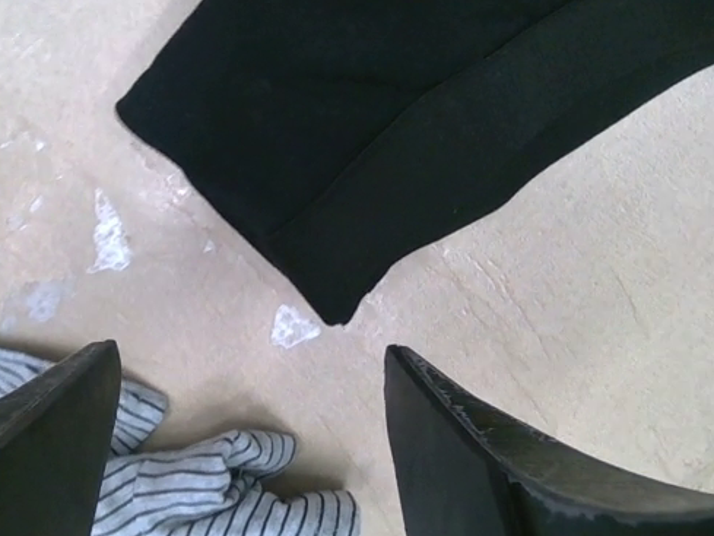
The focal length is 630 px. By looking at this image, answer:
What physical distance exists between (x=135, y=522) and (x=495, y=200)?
16.7 cm

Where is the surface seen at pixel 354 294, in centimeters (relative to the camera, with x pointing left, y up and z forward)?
(0.2, -0.9, 21.3)

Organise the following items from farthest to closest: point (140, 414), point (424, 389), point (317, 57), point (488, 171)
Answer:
point (140, 414) → point (488, 171) → point (317, 57) → point (424, 389)

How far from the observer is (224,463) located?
21.3 centimetres

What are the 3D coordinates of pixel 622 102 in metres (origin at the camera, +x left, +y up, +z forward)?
(-0.080, 0.050, 0.200)

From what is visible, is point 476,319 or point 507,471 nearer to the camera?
point 507,471

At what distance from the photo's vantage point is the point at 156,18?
0.181 meters

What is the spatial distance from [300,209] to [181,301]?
0.058 meters

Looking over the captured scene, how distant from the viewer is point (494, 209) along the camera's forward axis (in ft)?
0.691

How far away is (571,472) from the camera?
0.258 feet

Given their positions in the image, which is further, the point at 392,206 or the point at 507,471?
the point at 392,206

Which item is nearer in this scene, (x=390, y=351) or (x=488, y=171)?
(x=390, y=351)

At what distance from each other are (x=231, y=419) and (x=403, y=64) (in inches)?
5.69

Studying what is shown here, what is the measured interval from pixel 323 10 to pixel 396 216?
6.6 centimetres

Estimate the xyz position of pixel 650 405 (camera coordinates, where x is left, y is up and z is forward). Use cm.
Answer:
(-10.7, -5.1, 24.8)

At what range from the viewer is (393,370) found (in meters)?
0.137

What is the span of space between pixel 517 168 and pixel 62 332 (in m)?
0.169

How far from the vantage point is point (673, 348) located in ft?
0.782

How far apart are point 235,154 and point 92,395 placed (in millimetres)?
91

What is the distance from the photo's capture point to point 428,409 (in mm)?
106

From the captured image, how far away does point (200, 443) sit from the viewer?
0.227 metres

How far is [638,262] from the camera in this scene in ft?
0.733

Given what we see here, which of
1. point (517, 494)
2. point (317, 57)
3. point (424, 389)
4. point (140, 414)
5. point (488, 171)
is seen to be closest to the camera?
point (517, 494)
